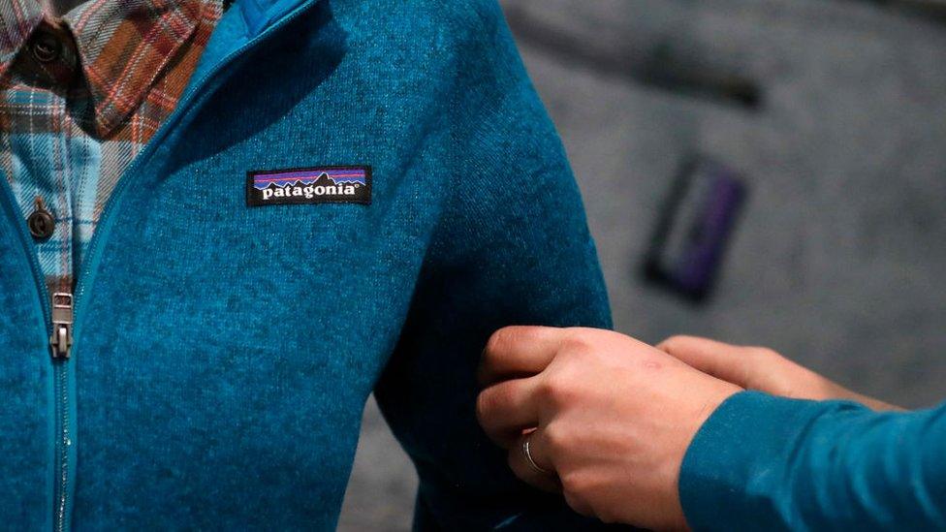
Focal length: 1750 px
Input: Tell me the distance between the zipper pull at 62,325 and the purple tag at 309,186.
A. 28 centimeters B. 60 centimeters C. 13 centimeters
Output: C.
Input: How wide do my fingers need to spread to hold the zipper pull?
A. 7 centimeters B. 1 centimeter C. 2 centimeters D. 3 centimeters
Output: B.
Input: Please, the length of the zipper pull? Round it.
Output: 3 centimeters
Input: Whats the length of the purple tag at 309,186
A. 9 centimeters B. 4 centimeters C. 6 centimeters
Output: C.
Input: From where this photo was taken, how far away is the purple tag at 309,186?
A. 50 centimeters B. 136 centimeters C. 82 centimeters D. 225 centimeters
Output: C.
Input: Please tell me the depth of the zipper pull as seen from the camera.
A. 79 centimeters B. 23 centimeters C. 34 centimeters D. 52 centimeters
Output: A.
